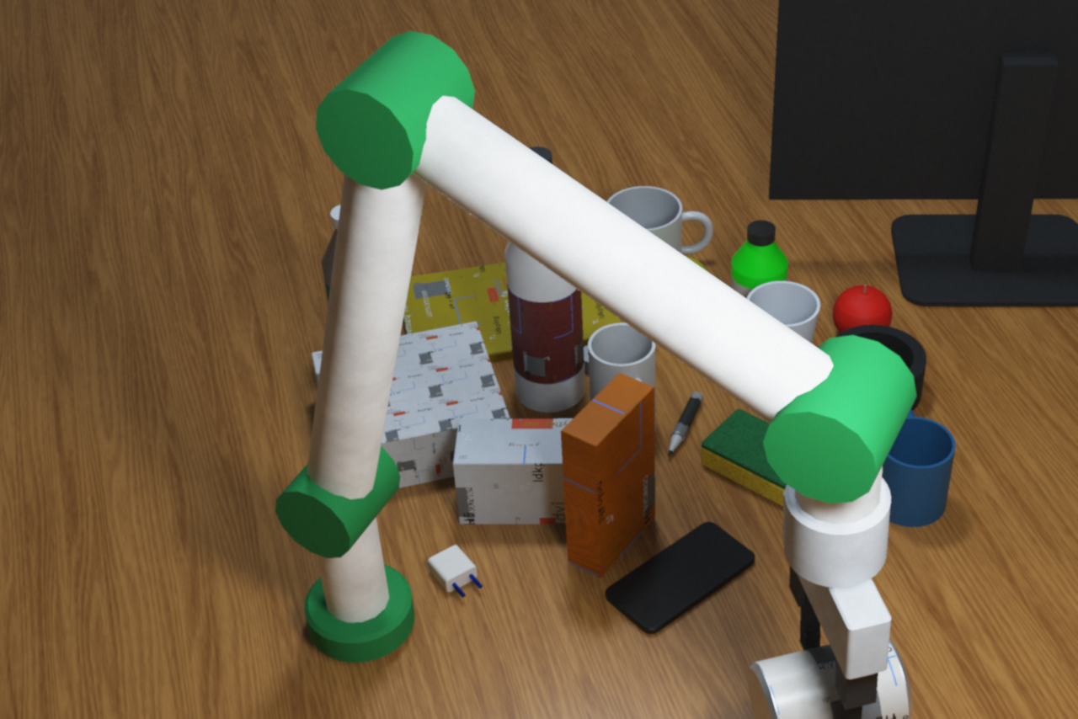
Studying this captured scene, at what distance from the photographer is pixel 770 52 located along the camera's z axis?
227.6cm

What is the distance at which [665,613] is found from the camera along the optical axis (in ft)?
4.90

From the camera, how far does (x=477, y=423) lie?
1591mm

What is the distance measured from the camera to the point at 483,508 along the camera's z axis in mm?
1587

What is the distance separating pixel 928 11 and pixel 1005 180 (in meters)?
0.22

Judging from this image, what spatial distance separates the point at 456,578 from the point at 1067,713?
0.56 meters

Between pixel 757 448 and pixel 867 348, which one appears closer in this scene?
pixel 867 348

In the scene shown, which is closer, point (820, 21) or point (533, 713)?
point (533, 713)

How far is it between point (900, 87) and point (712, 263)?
30.8 centimetres

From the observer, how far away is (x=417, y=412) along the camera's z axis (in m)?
1.63

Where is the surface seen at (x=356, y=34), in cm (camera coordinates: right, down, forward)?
(-26.8, -47.7, 237.4)

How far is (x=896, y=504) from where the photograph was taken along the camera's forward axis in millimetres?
1559

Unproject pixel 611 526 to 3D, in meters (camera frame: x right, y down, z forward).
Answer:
(0.068, 0.157, 1.517)

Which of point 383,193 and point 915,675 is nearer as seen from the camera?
point 383,193

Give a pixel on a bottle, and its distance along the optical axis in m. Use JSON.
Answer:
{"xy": [544, 331], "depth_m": 1.651}

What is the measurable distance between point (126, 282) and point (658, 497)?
73.0cm

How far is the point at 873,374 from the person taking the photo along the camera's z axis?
1.04 metres

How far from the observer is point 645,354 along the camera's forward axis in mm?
1660

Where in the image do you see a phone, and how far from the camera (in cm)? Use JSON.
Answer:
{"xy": [679, 577], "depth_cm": 152.6}
